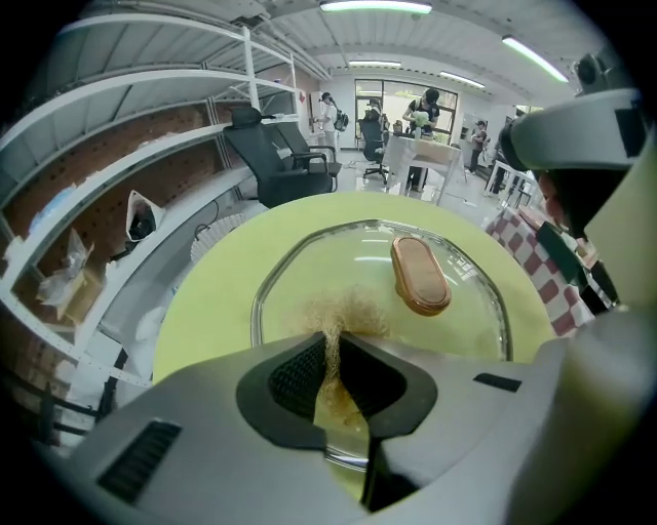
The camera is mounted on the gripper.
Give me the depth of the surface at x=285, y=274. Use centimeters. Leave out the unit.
20.0
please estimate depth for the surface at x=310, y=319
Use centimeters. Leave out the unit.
11.1
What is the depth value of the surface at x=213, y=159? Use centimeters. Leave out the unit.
138.1
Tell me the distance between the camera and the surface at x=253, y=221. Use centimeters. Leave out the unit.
30.5
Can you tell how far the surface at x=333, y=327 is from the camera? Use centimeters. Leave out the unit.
10.6
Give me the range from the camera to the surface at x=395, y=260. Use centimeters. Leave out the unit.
12.1
